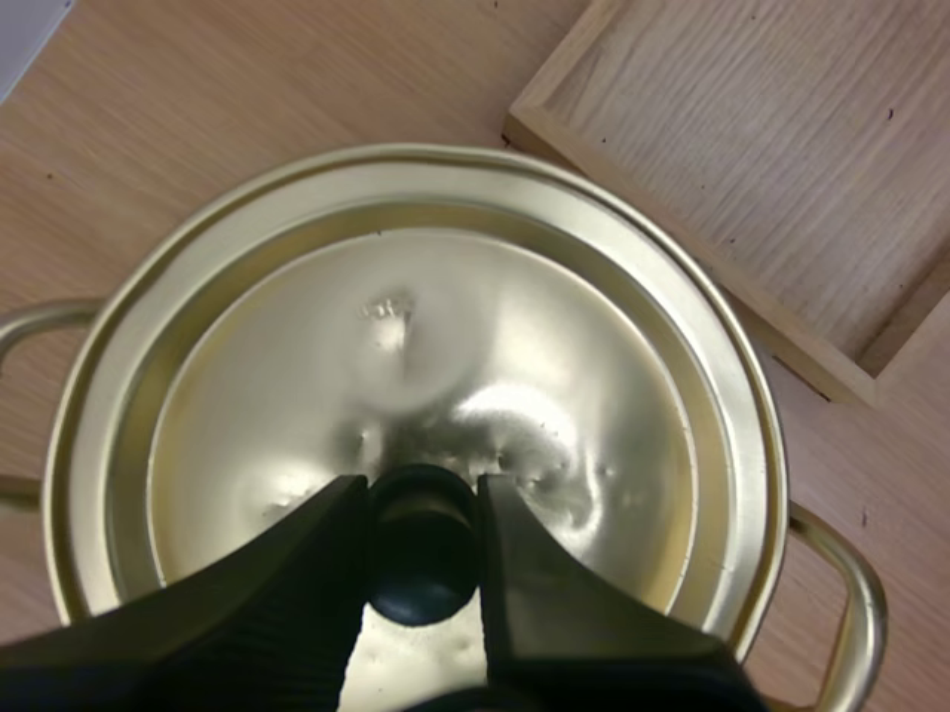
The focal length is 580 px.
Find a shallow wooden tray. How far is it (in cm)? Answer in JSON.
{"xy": [777, 132], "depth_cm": 20.5}
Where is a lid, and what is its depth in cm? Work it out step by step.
Position in the image: (377, 307)
Endpoints: (73, 372), (774, 411)
Size in the image = √((774 - 73)² + (411 - 372)²) = 702 px
True size ≈ 16.0 cm
Distance = focal length · true size / size in the image = 580 · 16.0 / 702 = 13.2 cm
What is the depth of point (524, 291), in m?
0.14
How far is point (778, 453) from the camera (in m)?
0.14
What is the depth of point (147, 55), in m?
0.21
